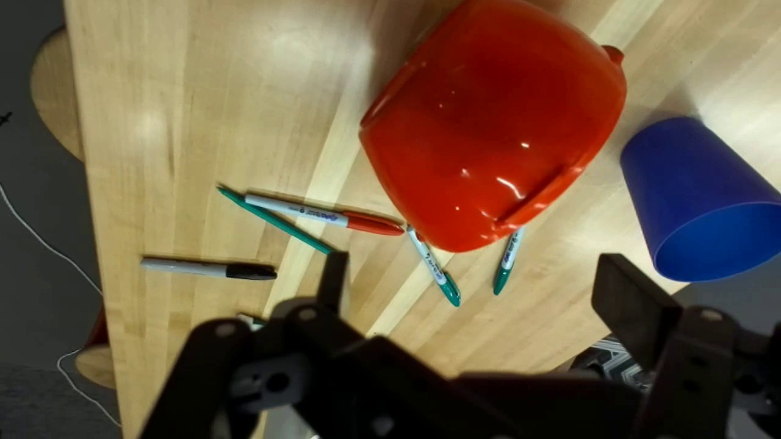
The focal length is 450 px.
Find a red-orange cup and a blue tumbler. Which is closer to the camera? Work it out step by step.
Red-orange cup: at (494, 128), depth ≈ 19.6 cm
Blue tumbler: at (684, 188), depth ≈ 27.9 cm
Depths: 19.6 < 27.9
Answer: red-orange cup
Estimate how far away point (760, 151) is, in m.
0.353
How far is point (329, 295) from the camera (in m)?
0.125
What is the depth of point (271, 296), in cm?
50.8
